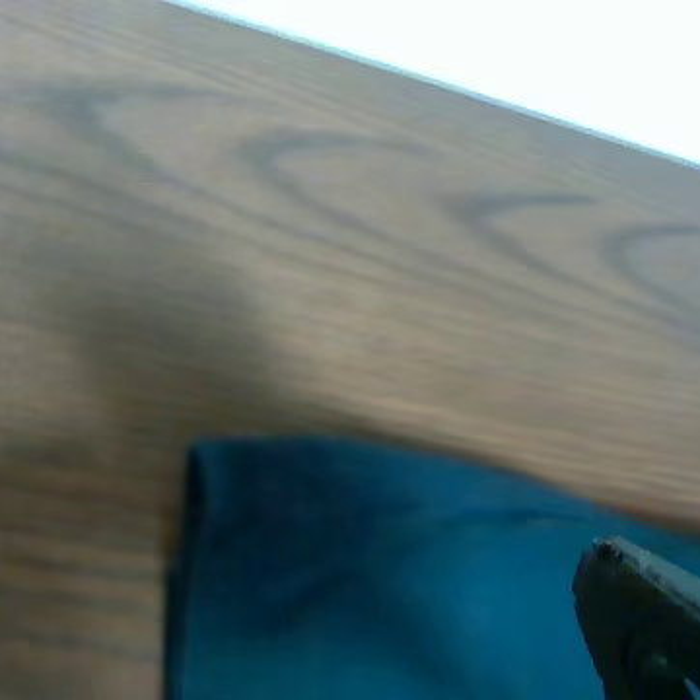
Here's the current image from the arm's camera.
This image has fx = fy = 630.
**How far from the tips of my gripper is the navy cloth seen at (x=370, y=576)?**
roughly 0.13 meters

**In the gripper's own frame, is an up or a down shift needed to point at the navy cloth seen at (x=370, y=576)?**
down

